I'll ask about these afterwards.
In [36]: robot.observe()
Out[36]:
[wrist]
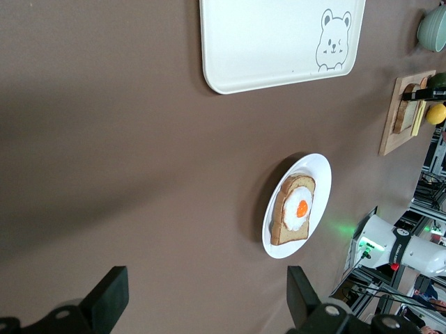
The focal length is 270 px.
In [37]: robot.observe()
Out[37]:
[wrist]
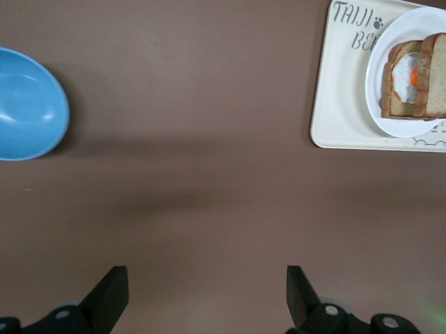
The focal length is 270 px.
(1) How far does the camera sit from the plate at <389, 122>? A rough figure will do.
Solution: 21 in
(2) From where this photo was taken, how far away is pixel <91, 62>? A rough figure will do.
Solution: 15 in
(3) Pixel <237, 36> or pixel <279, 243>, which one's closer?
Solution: pixel <237, 36>
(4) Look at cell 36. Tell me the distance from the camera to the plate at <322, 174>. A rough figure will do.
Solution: 22 in
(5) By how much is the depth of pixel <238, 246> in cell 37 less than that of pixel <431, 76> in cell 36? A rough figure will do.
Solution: 16 in
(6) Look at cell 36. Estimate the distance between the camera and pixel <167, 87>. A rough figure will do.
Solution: 12 in
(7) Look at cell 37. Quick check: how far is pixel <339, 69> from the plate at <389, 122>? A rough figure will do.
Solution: 6 in
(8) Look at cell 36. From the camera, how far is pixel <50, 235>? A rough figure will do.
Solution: 10 in
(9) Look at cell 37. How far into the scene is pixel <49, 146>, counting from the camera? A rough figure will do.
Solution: 14 in
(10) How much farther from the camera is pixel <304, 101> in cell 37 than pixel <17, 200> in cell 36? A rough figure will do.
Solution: 10 in
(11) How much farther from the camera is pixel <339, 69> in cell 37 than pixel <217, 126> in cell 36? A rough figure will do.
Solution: 4 in
